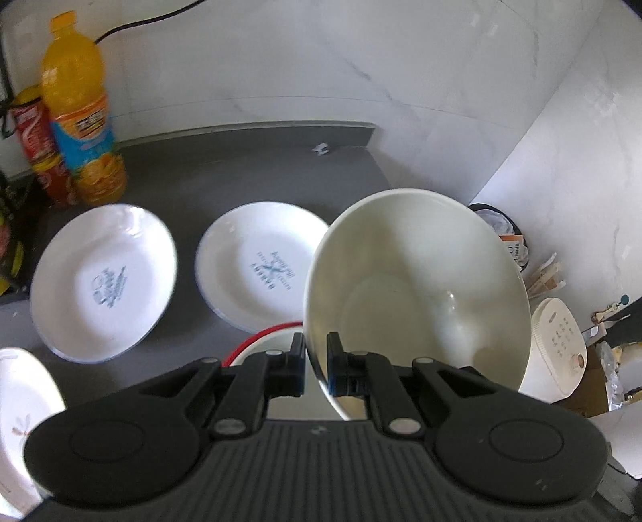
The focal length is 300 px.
How far from the camera would you say the spot at pixel <340, 249> is? About 165 mm.
does the spot at pixel <178, 91> exceed 570 mm in distance from the camera
Write 1 for yes and 0 for no. 0
I need to know if the spot at pixel <477, 333> is closer than 99 mm to the camera. Write 1 for yes and 0 for no. 0
Report the depth value at the spot at pixel <111, 144>. About 297 mm.
Which object lies further away from the lens, the spot at pixel <142, 191> or the spot at pixel <347, 312>? The spot at pixel <142, 191>.
Please compute the straight-line distance between the spot at pixel <531, 173> and the spot at pixel <347, 312>. About 878 mm.
how far is it the spot at pixel <178, 91> to the spot at pixel <142, 191> About 159 mm.
So how far away from us is the spot at pixel <531, 173> in this picture? About 705 mm.
